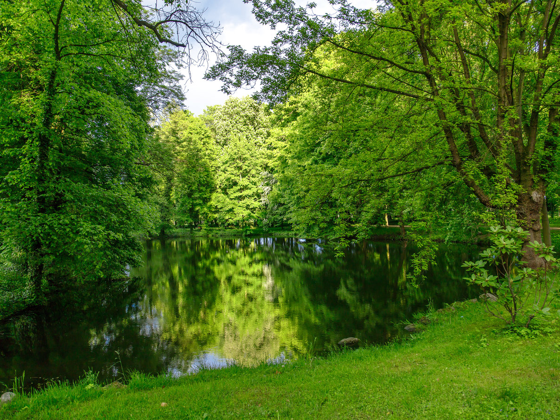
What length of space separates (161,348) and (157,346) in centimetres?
24

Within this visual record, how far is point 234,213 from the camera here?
3825 cm

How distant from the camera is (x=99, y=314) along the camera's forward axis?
11502mm

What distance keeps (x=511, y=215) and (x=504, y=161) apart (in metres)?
1.32

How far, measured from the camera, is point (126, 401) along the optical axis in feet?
13.7

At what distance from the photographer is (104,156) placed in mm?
12395

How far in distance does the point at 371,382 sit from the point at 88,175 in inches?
485

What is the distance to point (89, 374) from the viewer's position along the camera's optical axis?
21.3 feet

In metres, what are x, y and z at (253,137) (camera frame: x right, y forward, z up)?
(-3.25, 39.58, 8.92)

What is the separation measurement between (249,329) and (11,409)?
5.84 metres

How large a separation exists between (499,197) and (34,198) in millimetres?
11993

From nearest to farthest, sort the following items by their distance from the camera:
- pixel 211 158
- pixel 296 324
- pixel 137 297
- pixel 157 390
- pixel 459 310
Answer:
pixel 157 390
pixel 459 310
pixel 296 324
pixel 137 297
pixel 211 158

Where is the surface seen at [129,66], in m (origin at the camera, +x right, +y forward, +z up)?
(-4.97, 10.79, 4.73)

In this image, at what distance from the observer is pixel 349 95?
902 cm

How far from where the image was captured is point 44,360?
309 inches

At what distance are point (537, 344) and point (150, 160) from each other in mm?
17123

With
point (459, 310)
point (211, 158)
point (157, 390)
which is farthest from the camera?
point (211, 158)

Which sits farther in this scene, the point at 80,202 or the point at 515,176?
the point at 80,202

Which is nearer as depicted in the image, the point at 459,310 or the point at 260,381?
the point at 260,381

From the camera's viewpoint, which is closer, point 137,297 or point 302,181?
point 302,181

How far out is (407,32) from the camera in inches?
291

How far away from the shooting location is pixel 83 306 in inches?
489

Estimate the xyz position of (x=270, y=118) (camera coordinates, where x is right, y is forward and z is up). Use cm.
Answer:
(-32, 1112, 316)
